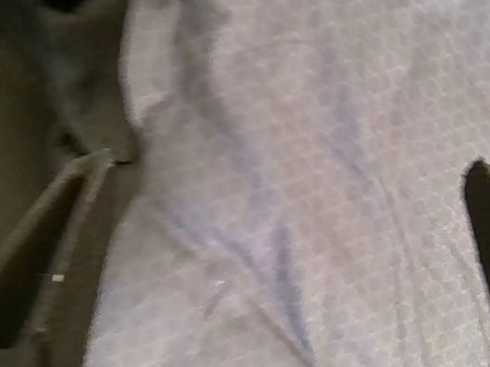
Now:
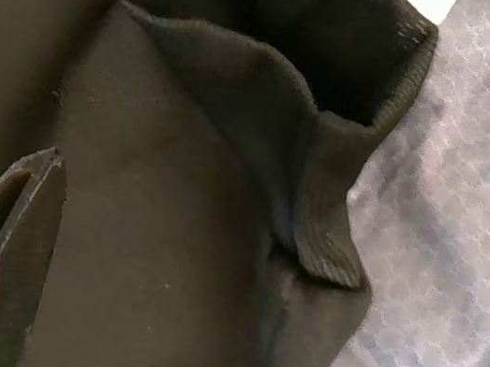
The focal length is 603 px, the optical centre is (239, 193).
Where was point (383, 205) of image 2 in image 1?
[186, 104]
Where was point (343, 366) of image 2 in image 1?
[158, 243]
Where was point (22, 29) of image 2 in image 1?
out of view
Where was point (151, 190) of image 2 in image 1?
out of view
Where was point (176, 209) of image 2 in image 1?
out of view
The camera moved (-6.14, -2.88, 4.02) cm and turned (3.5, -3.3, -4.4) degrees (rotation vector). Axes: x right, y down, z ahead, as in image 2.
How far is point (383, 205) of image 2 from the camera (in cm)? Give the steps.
Same point in image 1: (186, 104)
Lens distortion: small
Without the rotation = (186, 104) rotated by (-3.5, 3.3, 4.4) degrees = (227, 139)
Parallax in x = 227 - 383 = -156 px
Pixels from centre = 227 - 239 = -12 px
Depth = (focal length * move right - pixels from centre * move ahead) / parallax = (603 * (-6.14) - (-12) * 4.02) / (-156) = (-3702.42 - (-48.24)) / (-156) = -3654.18 / (-156) = 23.4 cm
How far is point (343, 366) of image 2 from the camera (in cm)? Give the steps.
Same point in image 1: (158, 243)
Lens distortion: small
Without the rotation = (158, 243) rotated by (-3.5, 3.3, 4.4) degrees = (188, 275)
Parallax in x = 188 - 343 = -155 px
Pixels from centre = 188 - 239 = -51 px
Depth = (focal length * move right - pixels from centre * move ahead) / parallax = (603 * (-6.14) - (-51) * 4.02) / (-155) = (-3702.42 - (-205.02)) / (-155) = -3497.4 / (-155) = 22.6 cm
